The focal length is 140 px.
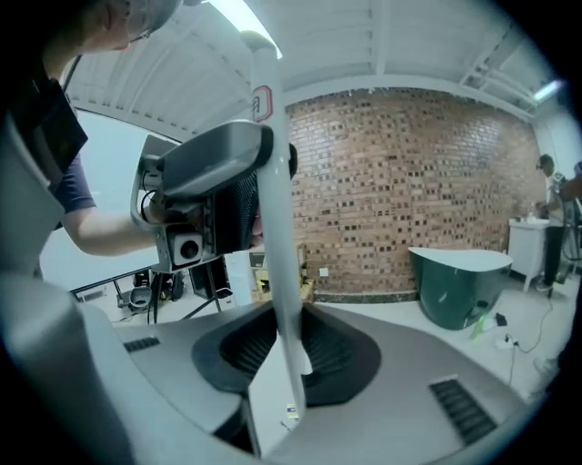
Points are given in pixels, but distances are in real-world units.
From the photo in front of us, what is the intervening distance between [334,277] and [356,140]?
5.017 feet

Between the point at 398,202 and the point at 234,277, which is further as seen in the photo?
the point at 234,277

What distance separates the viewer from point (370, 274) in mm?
1329

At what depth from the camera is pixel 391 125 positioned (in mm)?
1052

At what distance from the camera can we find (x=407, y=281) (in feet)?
3.890

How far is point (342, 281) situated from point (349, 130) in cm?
169.0

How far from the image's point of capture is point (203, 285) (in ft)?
5.429

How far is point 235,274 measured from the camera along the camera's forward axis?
4.672 ft

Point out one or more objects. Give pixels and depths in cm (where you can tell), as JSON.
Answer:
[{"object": "green tub", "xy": [464, 286]}, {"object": "brick wall", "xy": [409, 182], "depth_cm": 108.6}]

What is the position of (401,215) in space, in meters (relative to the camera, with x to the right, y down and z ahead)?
(1.130, -0.159, 1.160)

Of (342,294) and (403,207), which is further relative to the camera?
(342,294)

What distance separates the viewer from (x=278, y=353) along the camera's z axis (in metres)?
0.868

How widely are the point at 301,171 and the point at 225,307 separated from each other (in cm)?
176.7

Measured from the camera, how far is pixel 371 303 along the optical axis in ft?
4.356

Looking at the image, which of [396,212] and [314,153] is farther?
[314,153]

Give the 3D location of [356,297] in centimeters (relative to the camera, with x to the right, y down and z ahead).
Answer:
(75.3, 76.0, 138.8)

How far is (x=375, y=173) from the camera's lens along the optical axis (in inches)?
47.22

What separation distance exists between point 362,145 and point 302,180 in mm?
752
